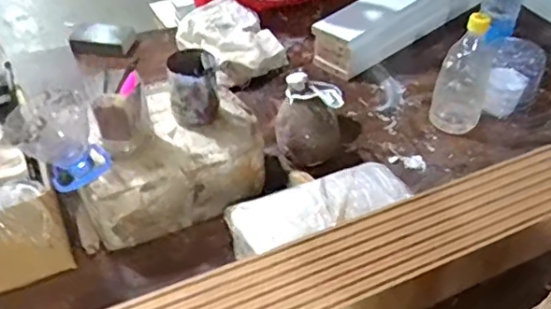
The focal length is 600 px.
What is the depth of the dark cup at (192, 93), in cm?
77.6
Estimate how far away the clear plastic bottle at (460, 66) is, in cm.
93.4
